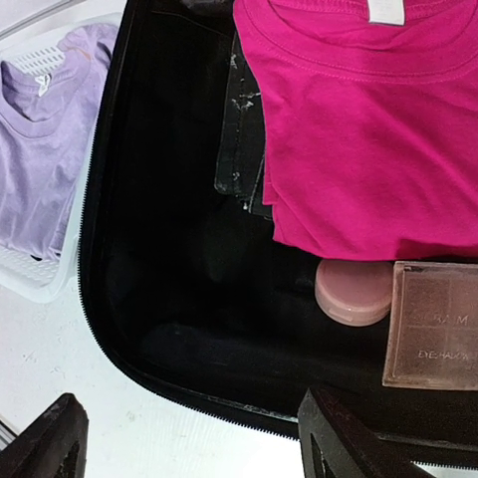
Q: In this photo, is the dark garment at (239,149) on the right or the left side of the gripper? Format: JSON
A: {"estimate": "right"}
Q: In the wrist camera image, does the round compact need to be moved right or left to be at the dark garment at (239,149)? Format: JSON
A: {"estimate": "left"}
Q: Is it left or right that the square palette needs to move in order to be horizontally centred in the image? Format: JSON
A: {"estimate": "left"}
Q: In comparison to the square palette, how is the dark garment at (239,149) placed relative to the camera: closer or farther? Format: JSON
A: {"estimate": "farther"}
